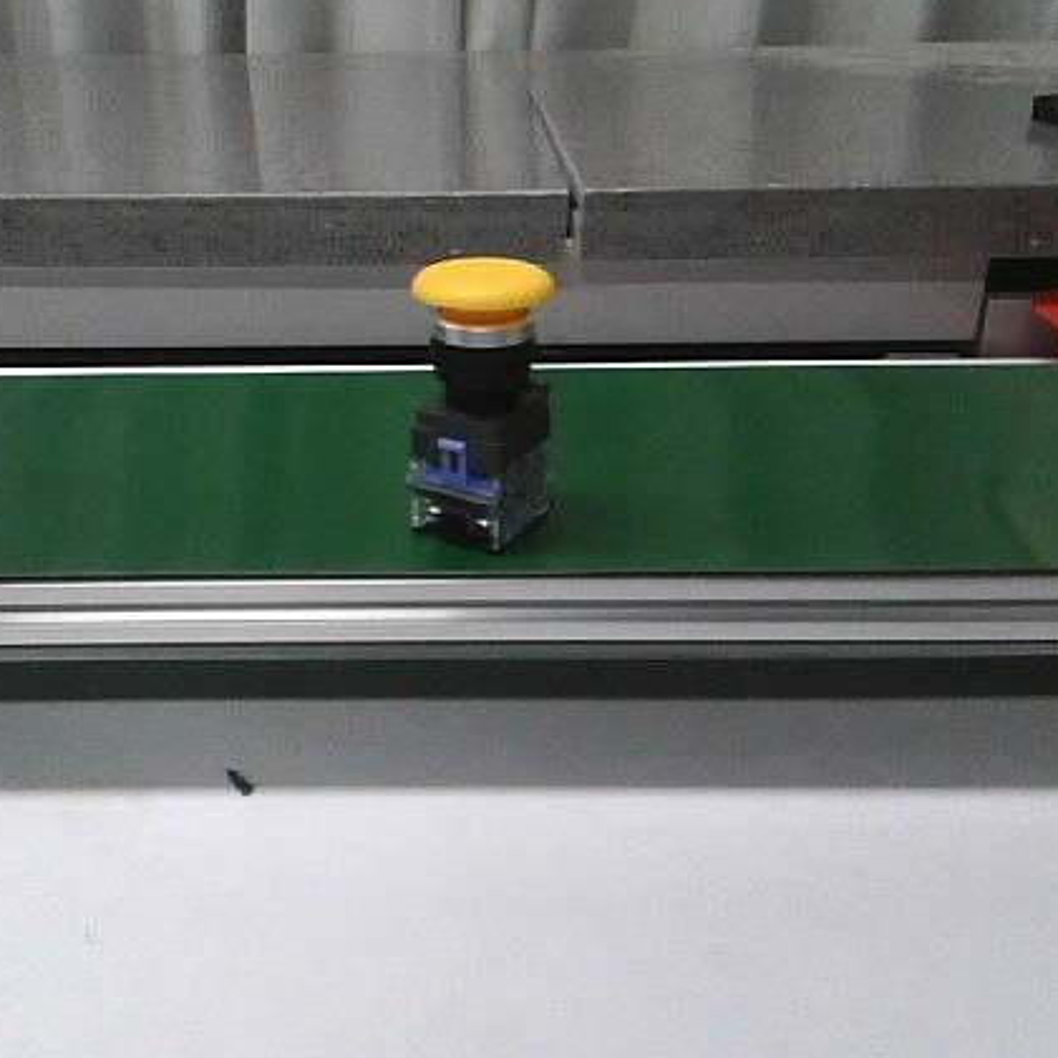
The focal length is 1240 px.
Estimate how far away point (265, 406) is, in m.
0.448
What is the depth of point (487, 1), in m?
1.195
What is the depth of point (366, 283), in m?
0.683
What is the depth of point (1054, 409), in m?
0.426
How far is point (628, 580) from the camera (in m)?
0.339
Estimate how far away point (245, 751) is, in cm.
37.7
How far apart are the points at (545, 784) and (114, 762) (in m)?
0.129
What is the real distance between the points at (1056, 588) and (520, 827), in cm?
16.2
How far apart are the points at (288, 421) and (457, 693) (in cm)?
11.1
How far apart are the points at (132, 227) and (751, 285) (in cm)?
33.3
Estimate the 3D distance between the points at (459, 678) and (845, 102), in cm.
108.5
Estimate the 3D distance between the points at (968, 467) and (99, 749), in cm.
28.3
